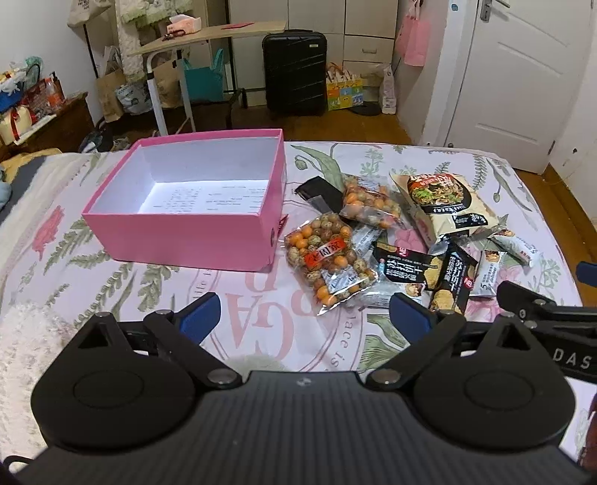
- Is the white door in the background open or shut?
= Shut
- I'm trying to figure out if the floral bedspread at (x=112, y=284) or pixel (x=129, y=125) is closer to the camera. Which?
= floral bedspread at (x=112, y=284)
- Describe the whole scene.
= A black robot gripper with blue pads on its fingers reaches over a surface covered with a leafy floral cloth. A pink box sits on the cloth to the left of a pile of packaged snacks. Behind them are a small table, a black suitcase, pale cabinets and a white door.
